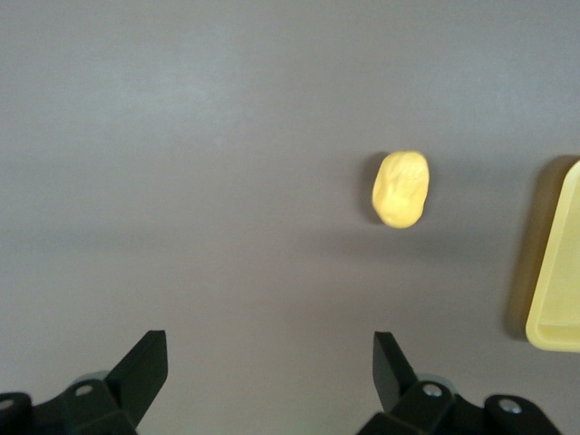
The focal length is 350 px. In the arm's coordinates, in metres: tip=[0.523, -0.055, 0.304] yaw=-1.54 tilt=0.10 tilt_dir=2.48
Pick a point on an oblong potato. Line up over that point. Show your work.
Oblong potato: at (401, 188)
Where the gripper would land: (299, 233)
Offset right in the picture ~ 0.114 m
Offset up in the picture ~ 0.058 m
Picture right, in the arm's axes = (cos(yaw), sin(yaw)) = (cos(-1.54), sin(-1.54)) = (0.031, -1.000)
Picture up, in the arm's axes = (-sin(yaw), cos(yaw)) = (1.000, 0.031)
Move = offset right * picture right + offset up * picture up = 0.114 * (0.031, -1.000) + 0.058 * (1.000, 0.031) = (0.062, -0.112) m
Target = tip + move = (0.523, -0.055) + (0.062, -0.112) = (0.585, -0.167) m
Length of the move = sqrt(0.062**2 + (-0.112)**2) = 0.128 m
Lined up to begin with (within 0.02 m)? 0.128 >= 0.02, so no
